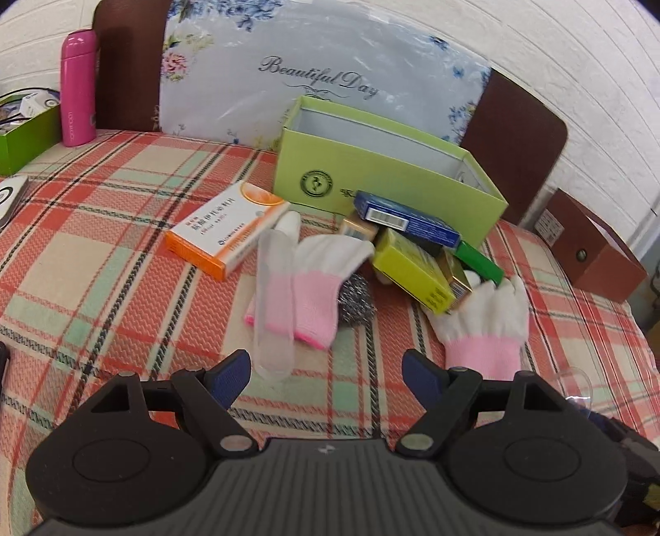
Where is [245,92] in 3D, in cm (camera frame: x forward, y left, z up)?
(37.6, 11.7, 27.2)

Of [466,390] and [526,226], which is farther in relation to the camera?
[526,226]

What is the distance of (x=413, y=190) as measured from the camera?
0.32 meters

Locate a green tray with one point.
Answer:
(27, 132)

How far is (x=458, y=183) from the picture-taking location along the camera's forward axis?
30.6 cm

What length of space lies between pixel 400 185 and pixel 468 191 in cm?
8.1

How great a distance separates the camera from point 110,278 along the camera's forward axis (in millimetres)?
209

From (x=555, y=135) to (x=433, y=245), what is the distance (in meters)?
0.38

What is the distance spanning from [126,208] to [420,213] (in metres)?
0.32

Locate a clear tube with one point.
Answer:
(274, 297)

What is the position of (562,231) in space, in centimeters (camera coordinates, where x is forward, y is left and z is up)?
(45.3, -45.6, 9.1)

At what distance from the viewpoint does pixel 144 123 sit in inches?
15.64

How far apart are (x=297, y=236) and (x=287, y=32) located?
297 mm

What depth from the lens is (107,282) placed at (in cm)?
20.6

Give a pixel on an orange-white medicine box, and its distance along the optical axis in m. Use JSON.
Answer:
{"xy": [225, 231], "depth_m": 0.256}

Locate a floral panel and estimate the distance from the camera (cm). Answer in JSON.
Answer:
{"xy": [322, 74], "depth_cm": 36.1}

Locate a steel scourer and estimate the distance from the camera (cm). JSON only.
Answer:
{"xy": [356, 297], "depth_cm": 21.6}

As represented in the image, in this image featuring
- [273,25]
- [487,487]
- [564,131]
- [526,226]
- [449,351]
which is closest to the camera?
[487,487]

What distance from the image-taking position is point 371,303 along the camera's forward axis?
8.58 inches

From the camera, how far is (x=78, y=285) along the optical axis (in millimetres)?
192

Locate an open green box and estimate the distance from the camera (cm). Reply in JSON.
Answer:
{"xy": [388, 173], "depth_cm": 30.6}

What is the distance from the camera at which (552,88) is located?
345 millimetres
